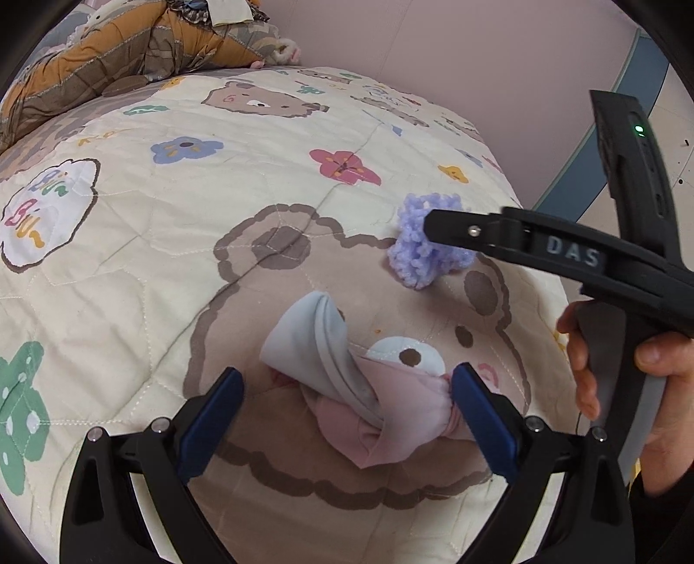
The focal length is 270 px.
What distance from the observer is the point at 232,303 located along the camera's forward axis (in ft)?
0.435

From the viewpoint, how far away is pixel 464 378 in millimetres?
100

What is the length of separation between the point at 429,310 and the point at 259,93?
0.514m

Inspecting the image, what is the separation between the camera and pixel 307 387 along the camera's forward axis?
0.382ft

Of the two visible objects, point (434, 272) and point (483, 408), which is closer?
point (483, 408)

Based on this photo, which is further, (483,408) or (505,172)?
(505,172)

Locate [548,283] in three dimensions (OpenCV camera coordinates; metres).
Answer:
(0.250, -0.015, 0.263)

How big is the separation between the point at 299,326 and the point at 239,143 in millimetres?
239

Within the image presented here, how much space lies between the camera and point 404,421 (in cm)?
10.2

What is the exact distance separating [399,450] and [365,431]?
0.056ft

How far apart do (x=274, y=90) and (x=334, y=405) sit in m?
0.609

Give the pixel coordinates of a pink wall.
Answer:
(477,65)

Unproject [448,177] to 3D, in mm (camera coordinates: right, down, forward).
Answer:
(151, -175, 351)

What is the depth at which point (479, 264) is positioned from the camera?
215 millimetres

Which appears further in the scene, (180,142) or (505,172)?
(505,172)

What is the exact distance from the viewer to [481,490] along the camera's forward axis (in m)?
0.103

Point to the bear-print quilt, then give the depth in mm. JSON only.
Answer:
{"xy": [174, 217], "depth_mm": 154}

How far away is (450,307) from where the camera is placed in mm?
176

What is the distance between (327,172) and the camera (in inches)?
9.90
